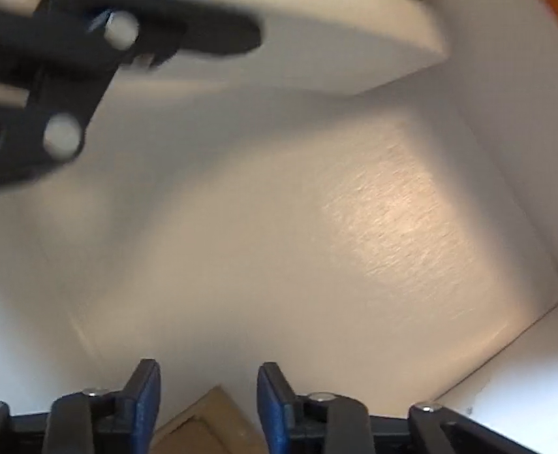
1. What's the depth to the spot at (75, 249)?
Approx. 22.8 cm.
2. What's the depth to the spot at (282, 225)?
Approx. 22.4 cm.
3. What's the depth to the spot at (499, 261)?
Approx. 22.1 cm.
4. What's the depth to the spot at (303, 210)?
Approx. 22.4 cm.
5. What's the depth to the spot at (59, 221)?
Approx. 23.1 cm.
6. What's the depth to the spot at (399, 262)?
Approx. 21.8 cm.
